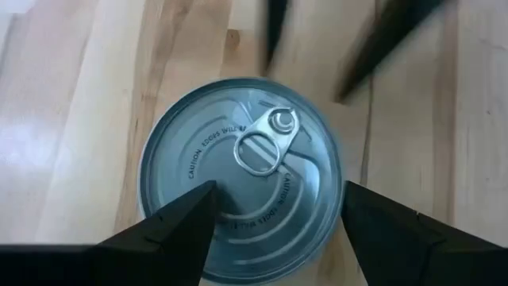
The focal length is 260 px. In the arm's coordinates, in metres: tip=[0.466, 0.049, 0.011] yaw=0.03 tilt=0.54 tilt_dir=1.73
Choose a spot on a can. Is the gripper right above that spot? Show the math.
Can: at (241, 179)
Going straight down, the gripper lands at: (279, 190)
Error right in the picture ≈ -0.015 m
Error up in the picture ≈ 0.004 m
Picture right, in the arm's axes = (cos(yaw), sin(yaw)) = (cos(0.03), sin(0.03)) = (1.000, 0.030)
Picture up, in the arm's axes = (-sin(yaw), cos(yaw)) = (-0.030, 1.000)
Move = error right × picture right + error up × picture up = -0.015 × (1.000, 0.030) + 0.004 × (-0.030, 1.000) = (-0.015, 0.004) m
Target = tip + move = (0.466, 0.049) + (-0.015, 0.004) = (0.451, 0.053) m
Length of the move = √((-0.015)² + 0.004²) = 0.016 m
Lined up (within 0.02 m)? 0.016 < 0.02, so yes
